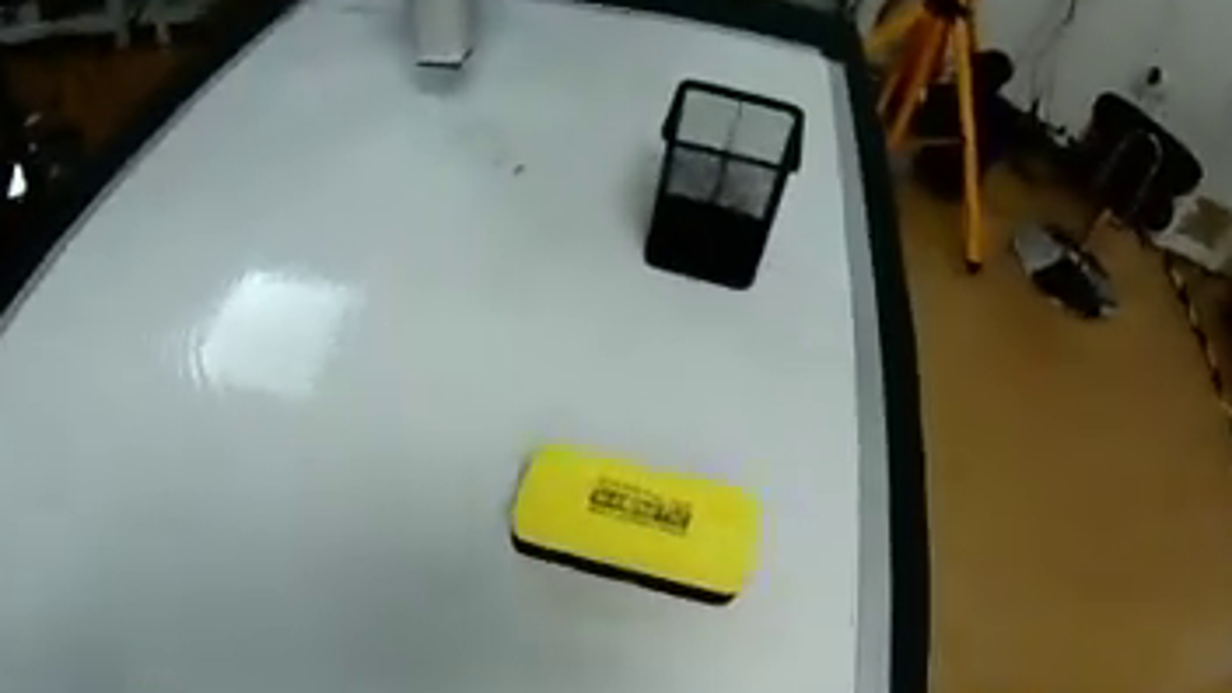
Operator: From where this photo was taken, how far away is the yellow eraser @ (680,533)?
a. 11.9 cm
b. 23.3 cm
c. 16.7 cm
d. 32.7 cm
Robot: d. 32.7 cm
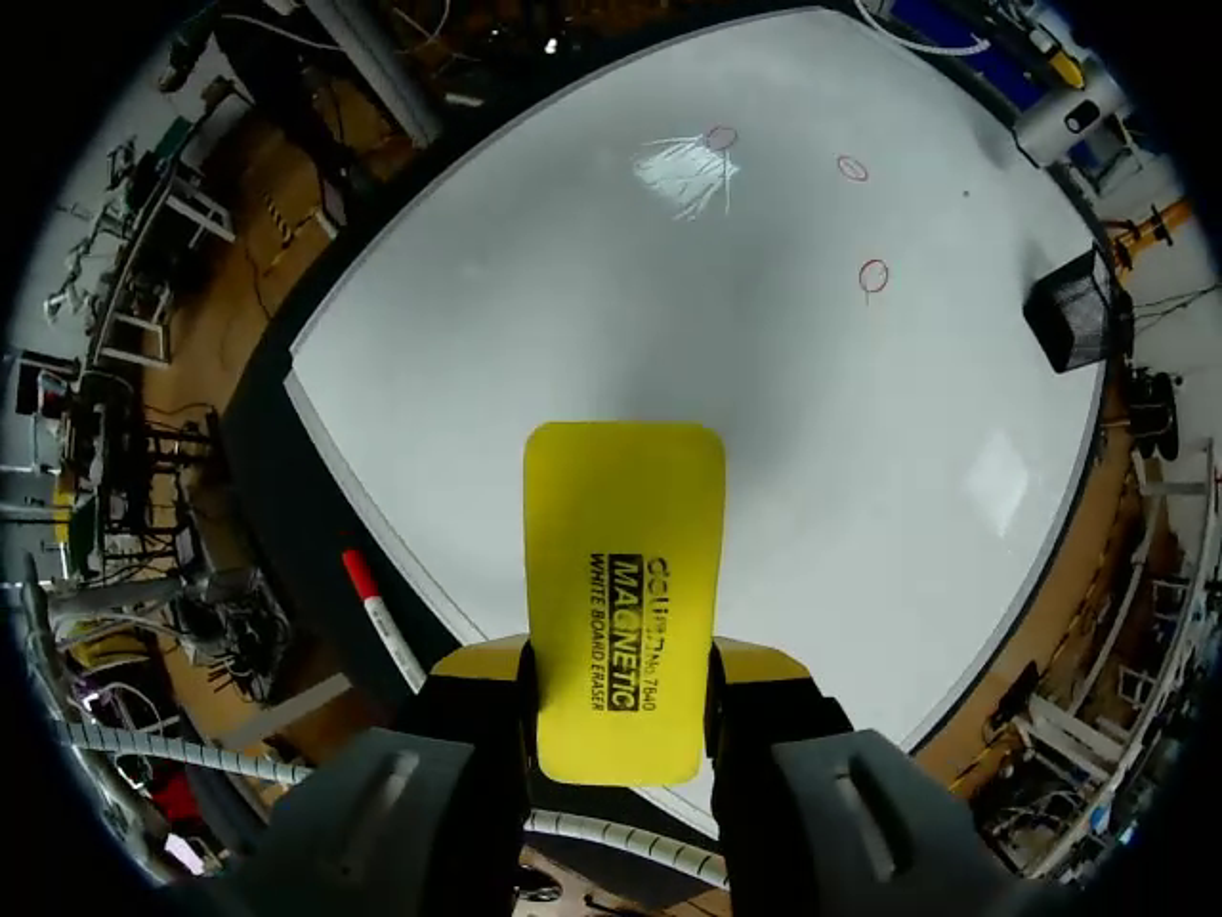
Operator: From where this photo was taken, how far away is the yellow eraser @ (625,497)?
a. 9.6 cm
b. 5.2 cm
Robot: a. 9.6 cm
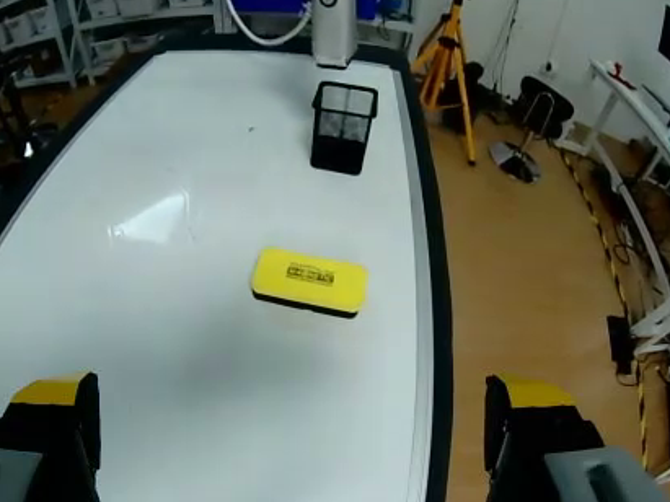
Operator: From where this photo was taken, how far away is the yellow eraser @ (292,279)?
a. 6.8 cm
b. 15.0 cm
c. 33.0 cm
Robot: c. 33.0 cm
